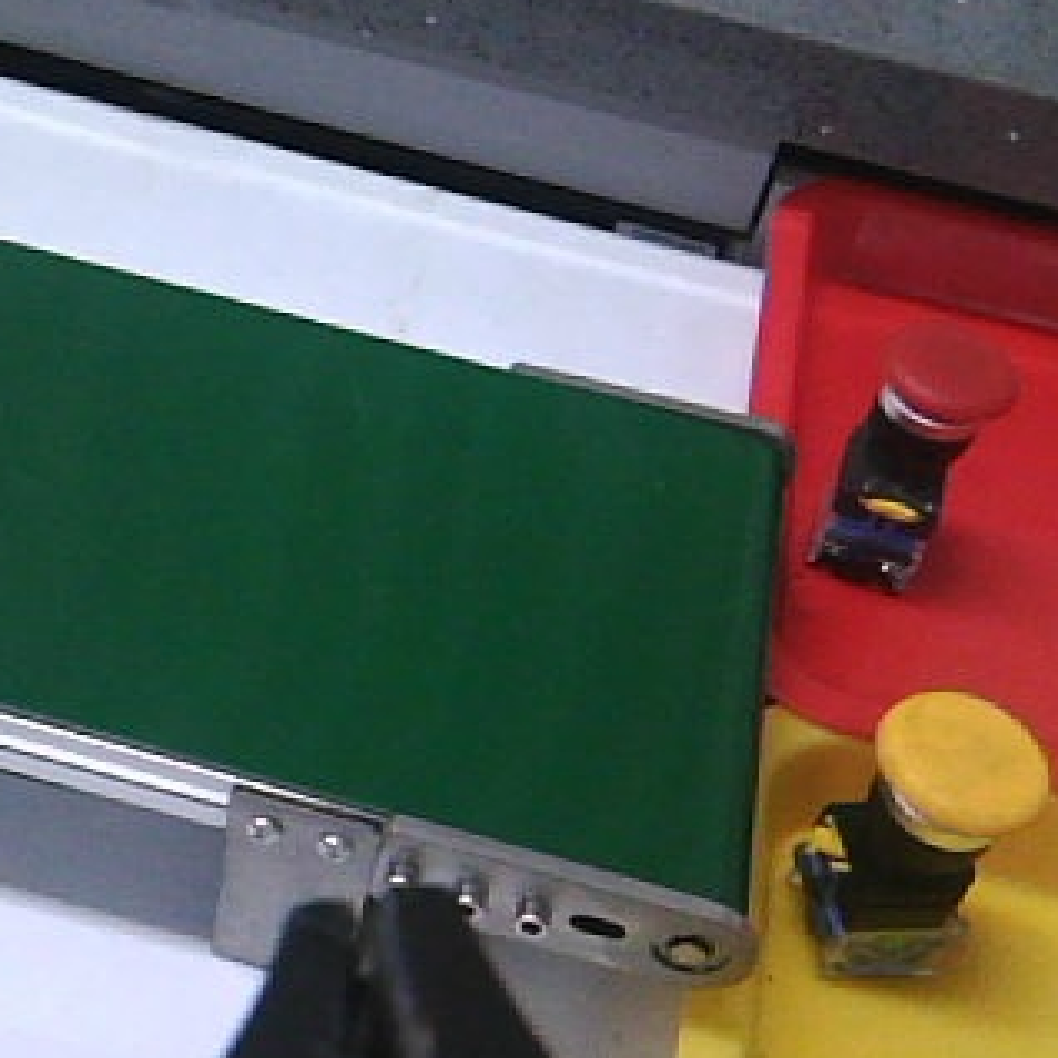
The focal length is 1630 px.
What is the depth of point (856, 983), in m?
0.407
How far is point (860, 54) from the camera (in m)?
0.529
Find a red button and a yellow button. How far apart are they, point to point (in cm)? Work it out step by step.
Red button: pixel (946, 367), depth ≈ 45.2 cm
Yellow button: pixel (966, 773), depth ≈ 35.9 cm
Gap across the image ≈ 10.4 cm
Depth gap = 45.2 - 35.9 = 9.3 cm
Straight-line distance = sqrt(gap across the image^2 + depth gap^2) = sqrt(10.4^2 + 9.3^2) = 14.0 cm
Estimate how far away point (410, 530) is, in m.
0.399
